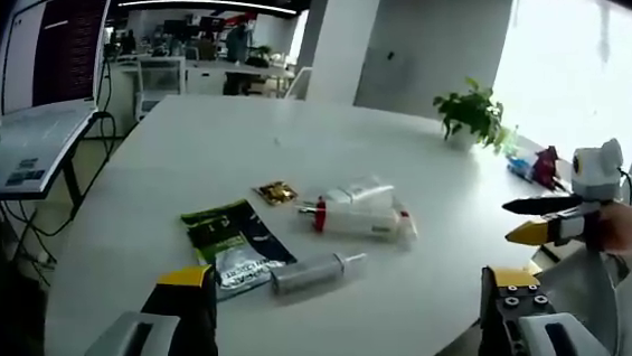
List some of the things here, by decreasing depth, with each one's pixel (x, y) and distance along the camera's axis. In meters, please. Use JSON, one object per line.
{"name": "monitor", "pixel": [208, 24], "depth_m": 3.682}
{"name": "monitor", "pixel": [179, 28], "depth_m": 3.628}
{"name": "clear plastic bottle", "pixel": [510, 150], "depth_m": 1.403}
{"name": "green potted plant", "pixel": [470, 118], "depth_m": 0.997}
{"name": "blue plastic package", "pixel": [518, 166], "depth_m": 0.975}
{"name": "clear plastic bottle", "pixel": [370, 190], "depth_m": 0.465}
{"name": "gold foil packet", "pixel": [274, 193], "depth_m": 0.412}
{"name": "gray cylindrical tube", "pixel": [307, 273], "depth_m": 0.244}

